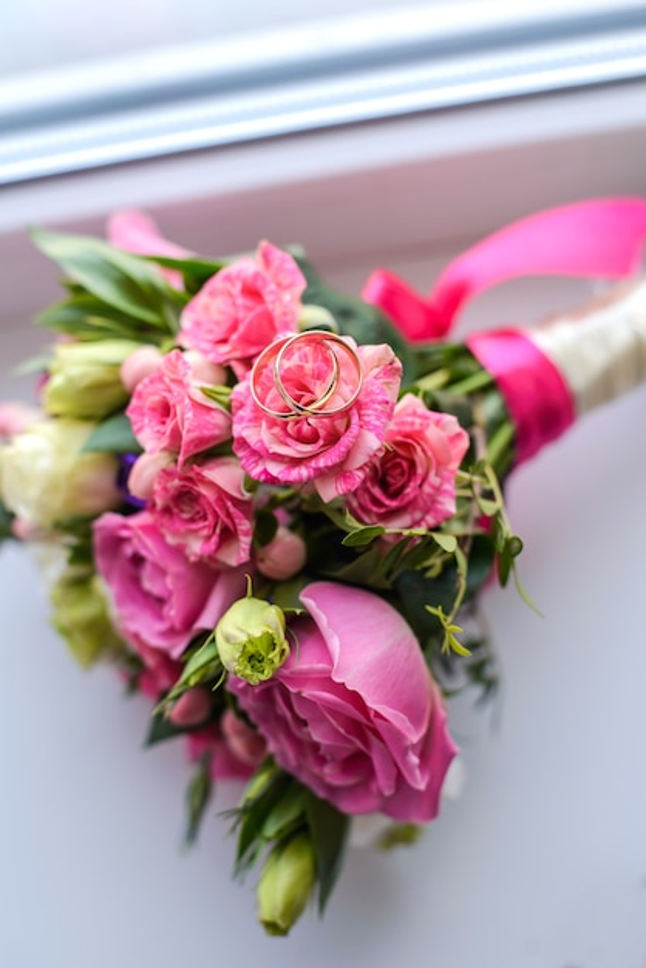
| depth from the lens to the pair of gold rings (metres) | 0.313 |
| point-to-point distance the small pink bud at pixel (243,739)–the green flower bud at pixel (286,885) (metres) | 0.046 |
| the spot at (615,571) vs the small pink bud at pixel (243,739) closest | small pink bud at pixel (243,739) |
